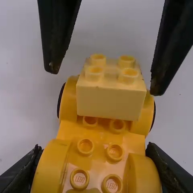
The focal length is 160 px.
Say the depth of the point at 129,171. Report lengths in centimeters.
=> Its depth is about 8.0 centimeters.
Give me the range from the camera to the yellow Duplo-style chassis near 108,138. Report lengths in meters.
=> Approximately 0.091 meters.
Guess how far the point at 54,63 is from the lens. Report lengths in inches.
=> 3.4 inches.
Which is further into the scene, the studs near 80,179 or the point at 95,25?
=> That would be the point at 95,25.
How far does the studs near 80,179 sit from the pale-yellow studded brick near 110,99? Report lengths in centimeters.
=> Estimated: 4.2 centimeters.
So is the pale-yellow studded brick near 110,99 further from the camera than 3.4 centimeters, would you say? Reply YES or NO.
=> YES.
